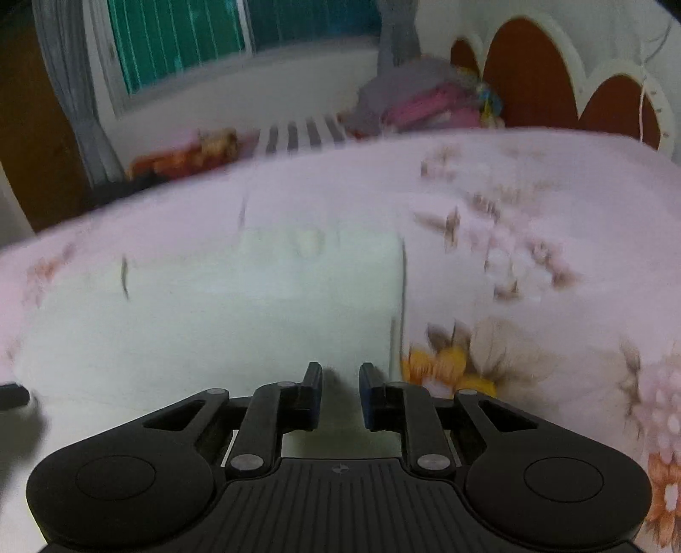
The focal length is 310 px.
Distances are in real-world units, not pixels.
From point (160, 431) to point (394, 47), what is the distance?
6.212 ft

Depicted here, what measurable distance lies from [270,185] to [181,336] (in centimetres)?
22.8

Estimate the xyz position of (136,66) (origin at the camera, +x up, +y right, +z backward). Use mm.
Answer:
(1333, -1198, -1203)

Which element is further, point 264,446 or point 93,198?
point 93,198

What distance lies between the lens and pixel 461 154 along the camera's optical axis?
383 mm

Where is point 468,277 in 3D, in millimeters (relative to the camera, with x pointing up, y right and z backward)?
(12, 98, -227)

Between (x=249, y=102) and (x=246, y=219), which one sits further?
(x=249, y=102)

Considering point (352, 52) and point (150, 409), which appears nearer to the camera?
point (150, 409)

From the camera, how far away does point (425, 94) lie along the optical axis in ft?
3.442

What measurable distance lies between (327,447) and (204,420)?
79 millimetres

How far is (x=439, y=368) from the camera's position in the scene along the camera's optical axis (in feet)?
0.586

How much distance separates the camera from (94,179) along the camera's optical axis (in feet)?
4.576

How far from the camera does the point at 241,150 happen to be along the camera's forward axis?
4.468 ft

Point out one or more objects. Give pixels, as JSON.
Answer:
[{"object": "window", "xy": [178, 43]}]

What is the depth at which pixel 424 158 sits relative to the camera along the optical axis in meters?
0.378

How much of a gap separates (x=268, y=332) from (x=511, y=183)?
0.315 metres

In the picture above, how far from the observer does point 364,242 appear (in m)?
0.263

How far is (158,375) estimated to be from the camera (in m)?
0.189
